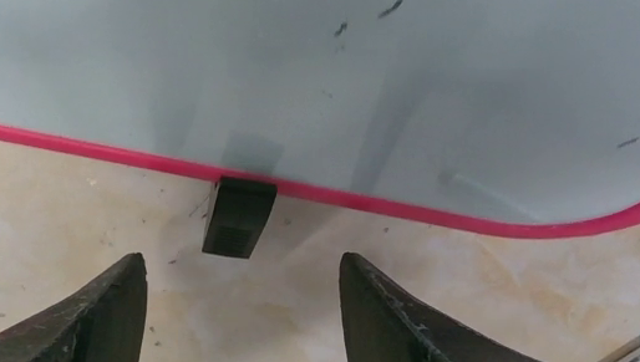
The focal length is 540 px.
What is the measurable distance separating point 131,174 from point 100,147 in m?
0.012

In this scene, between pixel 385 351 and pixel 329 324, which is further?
pixel 329 324

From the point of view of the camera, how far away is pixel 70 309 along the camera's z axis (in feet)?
0.308

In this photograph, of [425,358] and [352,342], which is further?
[352,342]

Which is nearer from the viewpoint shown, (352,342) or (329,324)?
(352,342)

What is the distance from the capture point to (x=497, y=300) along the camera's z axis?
17.9 cm

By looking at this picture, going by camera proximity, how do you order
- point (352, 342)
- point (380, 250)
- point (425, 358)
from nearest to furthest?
point (425, 358) < point (352, 342) < point (380, 250)

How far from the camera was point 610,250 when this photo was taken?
0.179 m

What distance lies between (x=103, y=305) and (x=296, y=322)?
0.086 meters

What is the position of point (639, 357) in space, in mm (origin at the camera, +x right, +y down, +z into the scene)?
(104, 58, 188)

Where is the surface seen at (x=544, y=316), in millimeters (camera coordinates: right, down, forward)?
(72, 44, 183)

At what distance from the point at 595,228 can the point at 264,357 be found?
4.38 inches

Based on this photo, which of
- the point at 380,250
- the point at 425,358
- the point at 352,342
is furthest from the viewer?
the point at 380,250

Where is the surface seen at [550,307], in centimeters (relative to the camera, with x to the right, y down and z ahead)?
(7.4, 4.1, 18.2)

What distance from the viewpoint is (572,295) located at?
0.182 m

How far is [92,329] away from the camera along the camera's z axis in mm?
89

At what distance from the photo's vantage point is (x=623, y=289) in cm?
18.4

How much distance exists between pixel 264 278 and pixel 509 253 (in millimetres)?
77

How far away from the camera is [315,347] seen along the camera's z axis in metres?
0.176

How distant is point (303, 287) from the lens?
6.67 inches

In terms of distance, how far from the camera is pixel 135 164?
0.151 m

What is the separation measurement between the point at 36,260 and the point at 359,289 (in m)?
0.102
